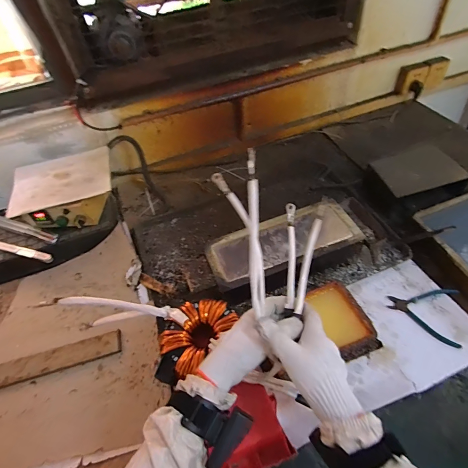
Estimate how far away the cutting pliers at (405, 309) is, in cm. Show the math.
Edges: (386, 296), (461, 347)
Real size across the line of sight ≈ 18.7 cm
Size in the image = √((461 - 386)² + (347 - 296)²) = 91 px
Focal length ≈ 320 px
Distance = focal length × real size / size in the image = 320 × 18.7 / 91 = 65.8 cm
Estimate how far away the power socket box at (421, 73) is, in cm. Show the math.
Edges: (395, 82), (447, 68)
Real size across the line of sight ≈ 19.2 cm
Size in the image = √((447 - 395)² + (82 - 68)²) = 54 px
Distance = focal length × real size / size in the image = 320 × 19.2 / 54 = 113.8 cm
